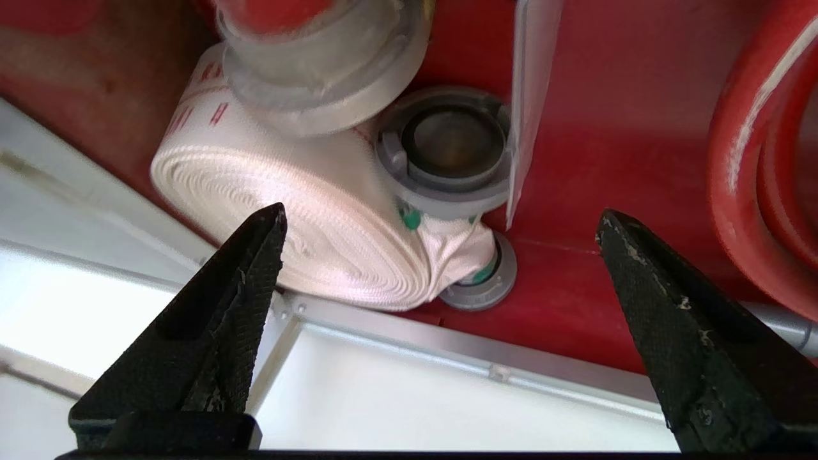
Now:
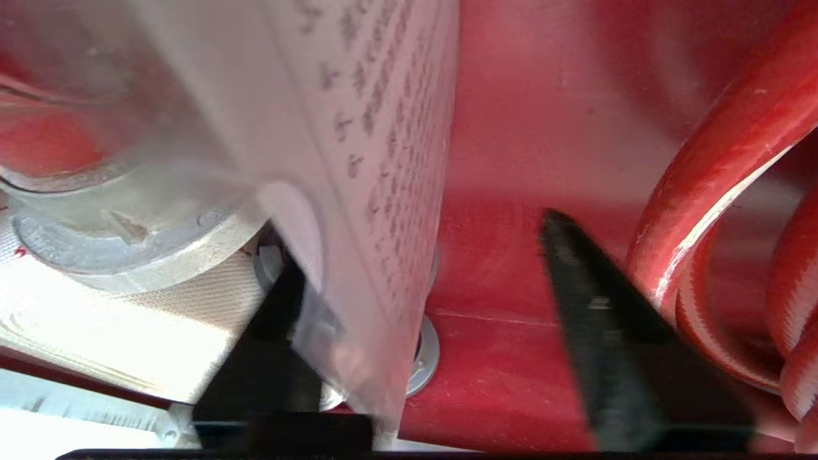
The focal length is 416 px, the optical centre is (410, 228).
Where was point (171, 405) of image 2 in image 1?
[284, 292]
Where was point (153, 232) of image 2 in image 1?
[329, 84]
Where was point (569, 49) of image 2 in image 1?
out of view
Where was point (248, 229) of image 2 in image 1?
[393, 89]
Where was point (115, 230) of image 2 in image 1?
[305, 80]
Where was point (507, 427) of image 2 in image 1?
[577, 345]
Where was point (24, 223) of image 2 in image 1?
[237, 81]
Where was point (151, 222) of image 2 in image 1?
[328, 76]
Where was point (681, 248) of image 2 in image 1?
[764, 88]
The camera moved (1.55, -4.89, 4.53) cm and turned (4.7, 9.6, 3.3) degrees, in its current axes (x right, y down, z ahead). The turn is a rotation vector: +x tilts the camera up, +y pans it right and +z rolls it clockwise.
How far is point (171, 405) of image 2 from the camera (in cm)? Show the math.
Match in image 1: (284, 292)
Lens distortion: small
With the camera's turn undone = (284, 292) rotated by (-4.7, -9.6, -3.3) degrees = (205, 343)
Shift in y = 343 - 405 = -62 px
Pixels from centre = 343 - 228 = 115 px
Depth = (focal length * move down - pixels from centre * move ahead) / shift = (416 * (-4.89) - 115 * 4.53) / (-62) = (-2034.24 - 520.95) / (-62) = -2555.19 / (-62) = 41.2 cm
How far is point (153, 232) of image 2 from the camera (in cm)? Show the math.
Match in image 1: (329, 84)
Lens distortion: small
With the camera's turn undone = (329, 84) rotated by (-4.7, -9.6, -3.3) degrees = (249, 122)
Shift in y = 122 - 232 = -110 px
Pixels from centre = 122 - 228 = -106 px
Depth = (focal length * move down - pixels from centre * move ahead) / shift = (416 * (-4.89) - (-106) * 4.53) / (-110) = (-2034.24 - (-480.18)) / (-110) = -1554.06 / (-110) = 14.1 cm
